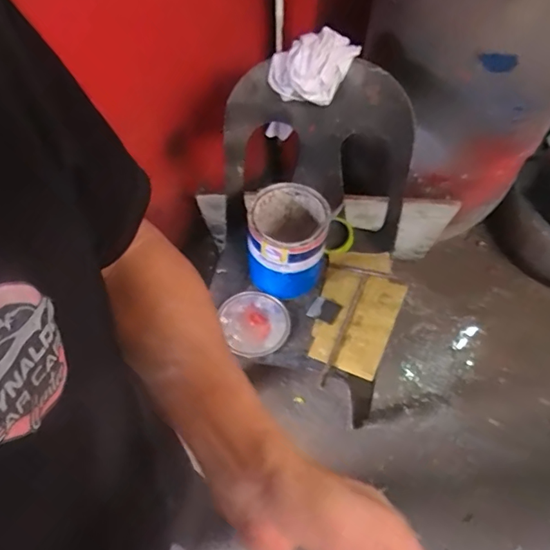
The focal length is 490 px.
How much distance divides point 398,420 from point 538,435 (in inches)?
14.69

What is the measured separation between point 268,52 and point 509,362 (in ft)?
3.55

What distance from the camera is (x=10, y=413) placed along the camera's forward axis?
23.9 centimetres

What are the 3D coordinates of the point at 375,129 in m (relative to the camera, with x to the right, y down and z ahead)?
(0.199, -0.287, 0.975)

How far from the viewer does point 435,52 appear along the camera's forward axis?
3.228 feet

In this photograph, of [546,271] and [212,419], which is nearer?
[212,419]

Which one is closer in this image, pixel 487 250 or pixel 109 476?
pixel 109 476

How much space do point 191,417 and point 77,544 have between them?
4.04 inches

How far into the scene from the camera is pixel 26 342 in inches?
9.72

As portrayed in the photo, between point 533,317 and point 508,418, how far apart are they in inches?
12.37

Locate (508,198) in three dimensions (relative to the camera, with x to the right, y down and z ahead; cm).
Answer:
(67.1, -21.9, 141.6)

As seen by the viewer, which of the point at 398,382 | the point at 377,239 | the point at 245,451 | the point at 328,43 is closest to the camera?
the point at 245,451

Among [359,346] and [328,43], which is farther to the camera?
[359,346]

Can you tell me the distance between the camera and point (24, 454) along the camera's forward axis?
0.835 feet

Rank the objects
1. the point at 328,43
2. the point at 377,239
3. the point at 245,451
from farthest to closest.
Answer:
1. the point at 377,239
2. the point at 328,43
3. the point at 245,451

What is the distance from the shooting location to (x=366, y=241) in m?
1.16

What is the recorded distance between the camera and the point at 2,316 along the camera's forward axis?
23.3cm

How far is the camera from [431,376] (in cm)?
136.8

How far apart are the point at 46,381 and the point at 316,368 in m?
0.76

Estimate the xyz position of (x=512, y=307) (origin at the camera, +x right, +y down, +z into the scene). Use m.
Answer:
(0.709, 0.097, 1.472)

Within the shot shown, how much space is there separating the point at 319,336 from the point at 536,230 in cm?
79.5

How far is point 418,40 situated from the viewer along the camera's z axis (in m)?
0.99

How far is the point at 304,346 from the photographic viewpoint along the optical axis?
1.02 meters
